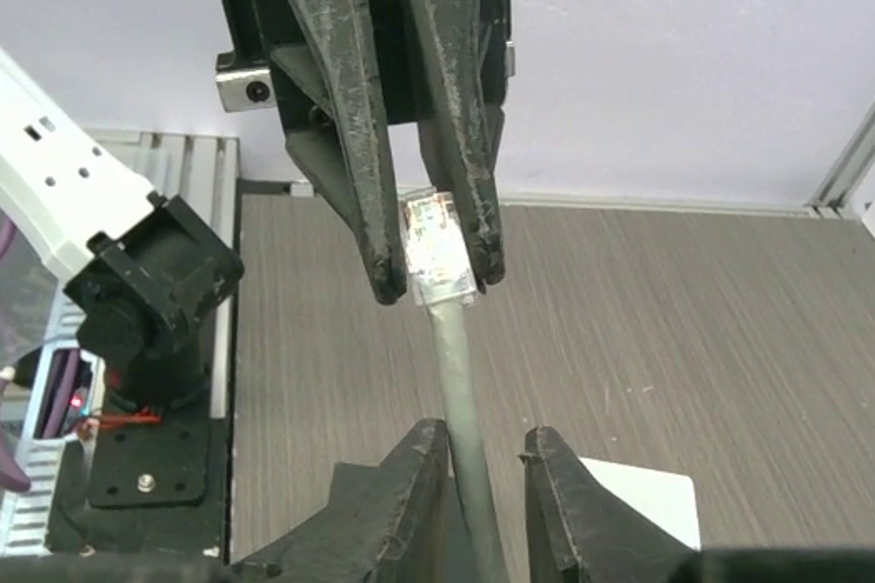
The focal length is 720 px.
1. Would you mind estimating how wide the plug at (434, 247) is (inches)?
0.4
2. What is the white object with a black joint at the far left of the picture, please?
Part of a robot arm.
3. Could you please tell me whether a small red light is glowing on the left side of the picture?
Yes, a small red light is glowing there.
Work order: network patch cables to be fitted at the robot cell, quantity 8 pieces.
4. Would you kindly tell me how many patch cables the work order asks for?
The work order asks for 8 pieces.
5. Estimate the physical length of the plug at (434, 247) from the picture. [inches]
0.8
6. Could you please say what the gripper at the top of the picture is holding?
It is holding a clear plug on the end of a pale cable.
